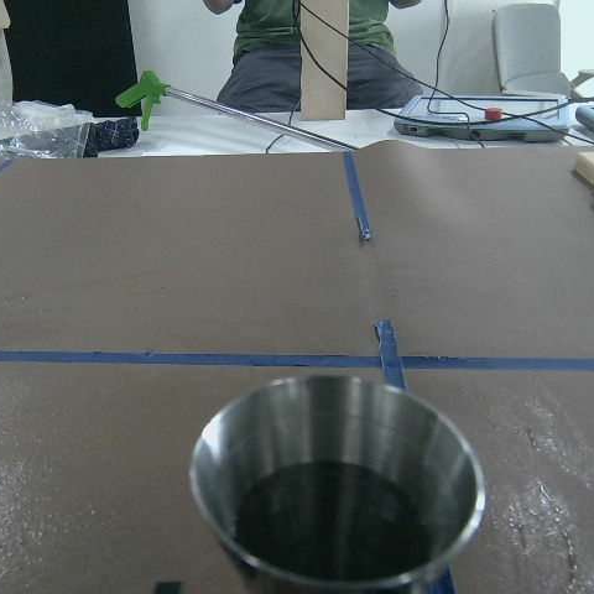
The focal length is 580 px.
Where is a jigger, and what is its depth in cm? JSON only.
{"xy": [334, 483], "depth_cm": 12.5}
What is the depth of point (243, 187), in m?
0.571
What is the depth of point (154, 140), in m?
1.149
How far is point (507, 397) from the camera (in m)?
0.282
